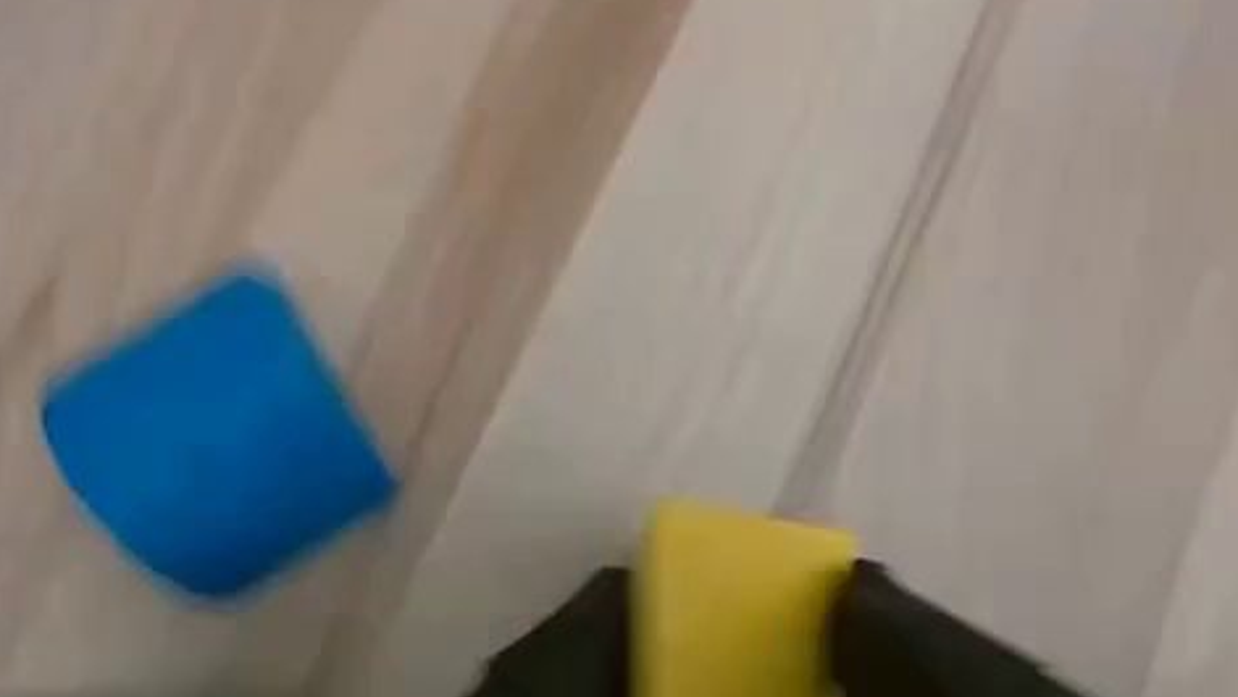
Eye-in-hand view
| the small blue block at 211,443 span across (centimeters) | 2.7 |
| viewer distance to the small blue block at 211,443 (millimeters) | 88 |
